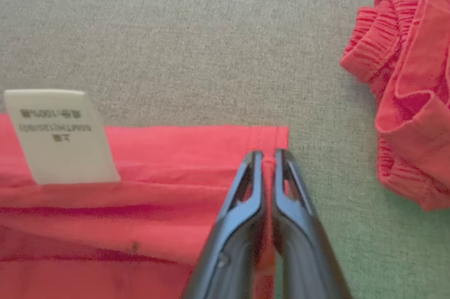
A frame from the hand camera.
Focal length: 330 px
the white care label at (x=56, y=120) distance from the garment at (x=53, y=263)	9 centimetres
range to the garment at (x=53, y=263)	14 centimetres
